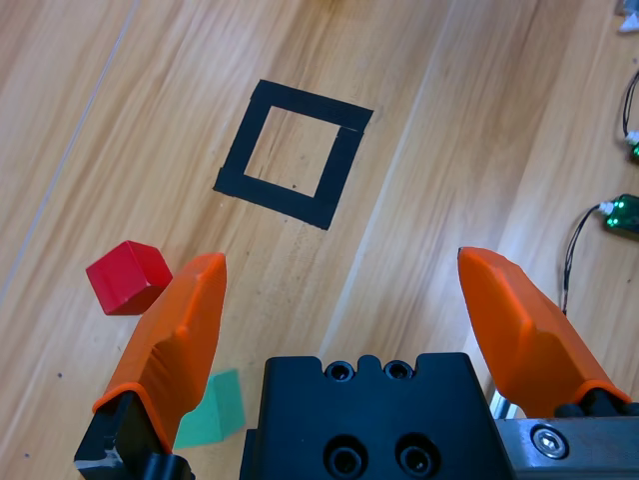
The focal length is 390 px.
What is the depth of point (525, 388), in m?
0.098
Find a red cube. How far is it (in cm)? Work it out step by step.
Location: (128, 277)
Opposite edges: (99, 301), (162, 256)
Apparent span = √((162 - 99)² + (301 - 256)²) = 77 px
True span ≈ 5.6 cm
Depth = focal length × true span / apparent span = 390 × 5.6 / 77 = 28.4 cm
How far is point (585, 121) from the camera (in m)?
0.275
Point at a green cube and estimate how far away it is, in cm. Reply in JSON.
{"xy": [215, 410], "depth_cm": 25.1}
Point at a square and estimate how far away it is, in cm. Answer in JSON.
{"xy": [272, 196], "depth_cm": 31.2}
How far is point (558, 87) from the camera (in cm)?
28.3
